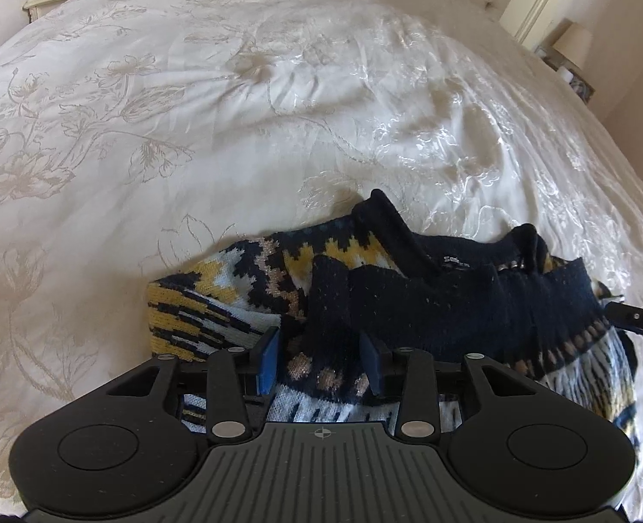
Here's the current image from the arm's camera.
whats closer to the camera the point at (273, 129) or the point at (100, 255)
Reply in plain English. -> The point at (100, 255), by the look of it.
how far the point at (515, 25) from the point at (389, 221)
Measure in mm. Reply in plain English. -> It's about 1690 mm.
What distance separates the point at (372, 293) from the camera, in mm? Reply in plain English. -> About 168 mm from the camera.
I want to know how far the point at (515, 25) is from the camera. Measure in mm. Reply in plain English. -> I'd estimate 1031 mm.
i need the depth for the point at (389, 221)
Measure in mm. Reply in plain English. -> The depth is 208 mm.
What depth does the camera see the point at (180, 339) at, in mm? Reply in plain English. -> Depth: 131 mm.
